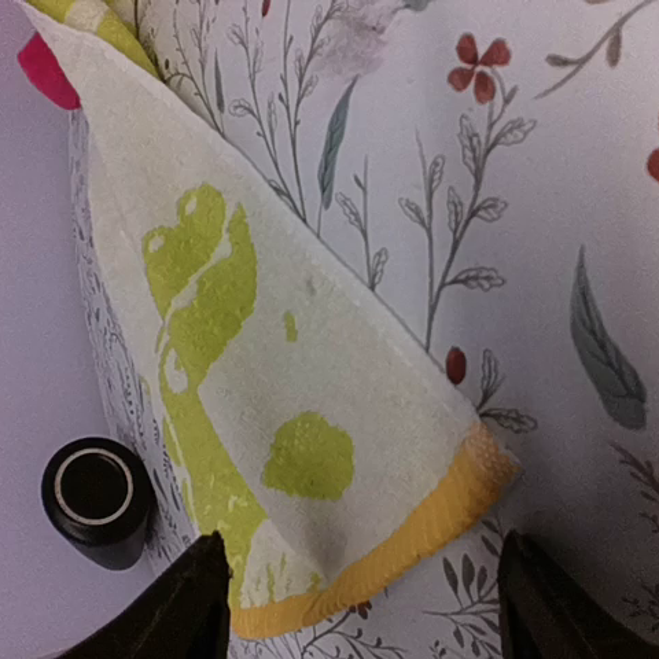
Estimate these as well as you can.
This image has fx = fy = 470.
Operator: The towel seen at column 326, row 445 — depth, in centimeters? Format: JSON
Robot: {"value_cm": 13.3}
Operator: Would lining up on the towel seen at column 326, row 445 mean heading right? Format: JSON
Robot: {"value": false}
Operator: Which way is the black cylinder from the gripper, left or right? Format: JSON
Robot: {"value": "left"}
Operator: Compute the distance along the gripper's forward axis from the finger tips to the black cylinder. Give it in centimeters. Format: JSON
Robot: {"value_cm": 17.0}
